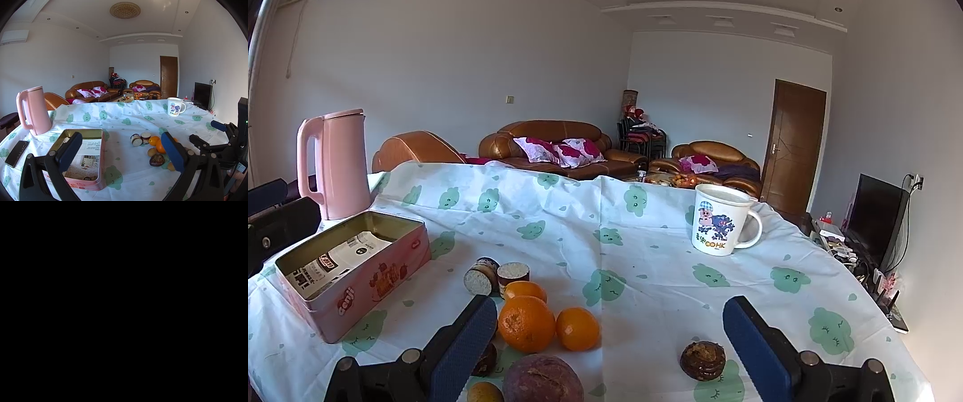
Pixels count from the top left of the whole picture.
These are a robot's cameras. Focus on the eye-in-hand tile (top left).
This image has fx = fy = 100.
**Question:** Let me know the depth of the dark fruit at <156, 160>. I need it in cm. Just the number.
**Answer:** 19.9

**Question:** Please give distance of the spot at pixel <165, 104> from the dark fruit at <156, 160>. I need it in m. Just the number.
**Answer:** 0.471

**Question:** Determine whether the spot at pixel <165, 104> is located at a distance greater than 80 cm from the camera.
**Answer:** nope

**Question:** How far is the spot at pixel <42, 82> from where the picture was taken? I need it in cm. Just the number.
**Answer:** 171.2

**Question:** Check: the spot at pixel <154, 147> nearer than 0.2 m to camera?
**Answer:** nope

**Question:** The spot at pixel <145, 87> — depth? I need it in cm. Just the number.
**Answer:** 383.7

